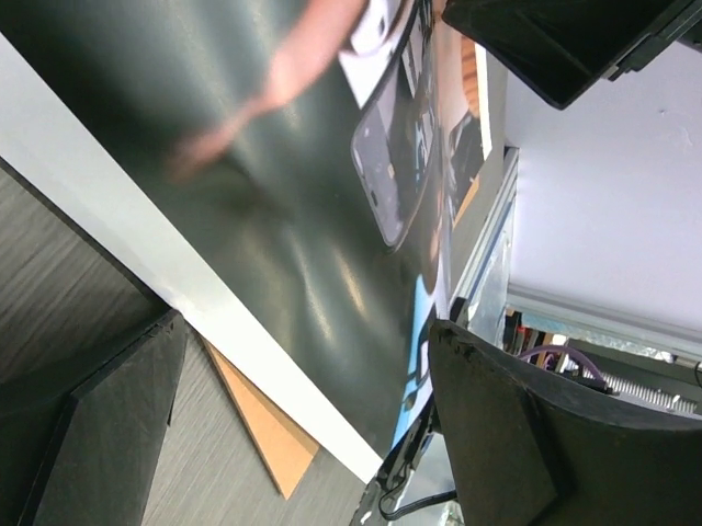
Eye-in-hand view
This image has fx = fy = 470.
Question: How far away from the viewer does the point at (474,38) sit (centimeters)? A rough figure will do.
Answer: 25 centimeters.

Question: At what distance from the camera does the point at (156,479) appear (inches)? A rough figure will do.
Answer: 6 inches.

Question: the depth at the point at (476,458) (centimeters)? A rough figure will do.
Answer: 10 centimeters.

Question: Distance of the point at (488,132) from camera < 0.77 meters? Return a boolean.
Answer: True

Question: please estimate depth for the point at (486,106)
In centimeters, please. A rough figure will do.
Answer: 40 centimeters.

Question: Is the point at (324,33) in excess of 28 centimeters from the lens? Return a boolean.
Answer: False

